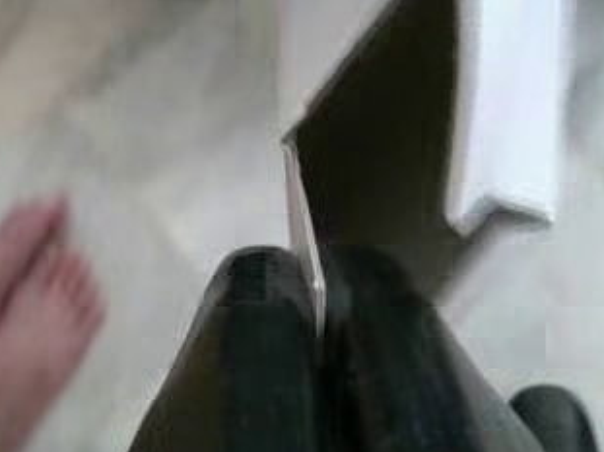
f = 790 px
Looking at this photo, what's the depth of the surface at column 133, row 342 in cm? 75.6
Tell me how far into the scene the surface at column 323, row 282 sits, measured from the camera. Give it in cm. 8.2
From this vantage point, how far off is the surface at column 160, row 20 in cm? 84.3
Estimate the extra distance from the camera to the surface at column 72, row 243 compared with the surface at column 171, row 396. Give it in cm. 72.6
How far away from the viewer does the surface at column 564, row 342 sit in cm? 67.0
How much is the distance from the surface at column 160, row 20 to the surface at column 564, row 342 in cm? 51.7
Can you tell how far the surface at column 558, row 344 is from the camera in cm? 67.0
